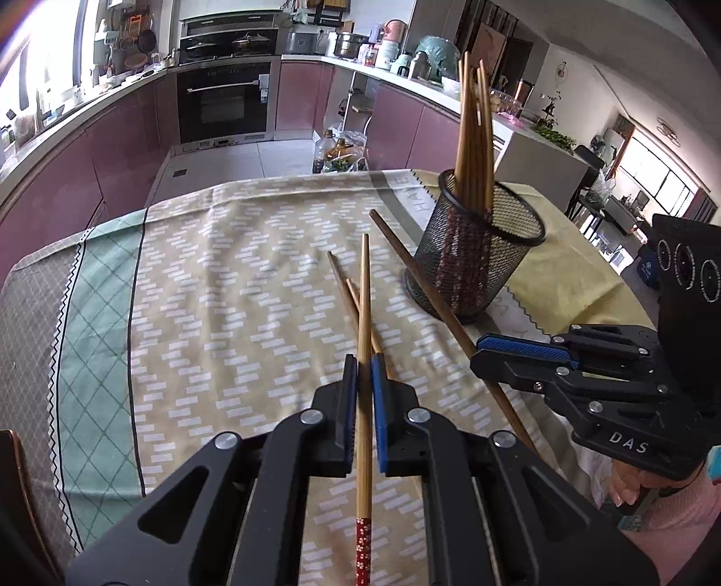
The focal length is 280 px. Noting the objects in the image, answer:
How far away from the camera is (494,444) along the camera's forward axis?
6.4 cm

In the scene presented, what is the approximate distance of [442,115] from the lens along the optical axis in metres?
0.792

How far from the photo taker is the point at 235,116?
1.757 meters

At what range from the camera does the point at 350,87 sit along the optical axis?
4.617ft

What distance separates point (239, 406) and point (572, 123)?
6.063m

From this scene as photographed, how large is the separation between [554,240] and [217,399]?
1.584 feet

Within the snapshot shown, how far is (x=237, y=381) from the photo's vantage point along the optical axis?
0.519ft

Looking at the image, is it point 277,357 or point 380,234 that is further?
point 380,234

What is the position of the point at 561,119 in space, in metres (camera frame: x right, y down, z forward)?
(3.494, -3.028, 3.234)

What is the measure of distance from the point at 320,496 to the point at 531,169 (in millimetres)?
939

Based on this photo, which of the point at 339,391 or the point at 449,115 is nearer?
the point at 339,391

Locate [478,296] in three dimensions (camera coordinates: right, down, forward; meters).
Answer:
(0.088, 0.004, 0.199)

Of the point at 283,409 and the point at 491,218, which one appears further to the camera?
the point at 491,218

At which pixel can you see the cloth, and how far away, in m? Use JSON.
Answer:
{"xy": [418, 198], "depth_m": 0.339}

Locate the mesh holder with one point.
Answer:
(478, 261)

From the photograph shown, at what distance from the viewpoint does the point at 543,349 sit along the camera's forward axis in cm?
12.3

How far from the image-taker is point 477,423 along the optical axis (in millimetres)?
169

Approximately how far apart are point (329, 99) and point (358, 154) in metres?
0.788

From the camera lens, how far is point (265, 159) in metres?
1.837
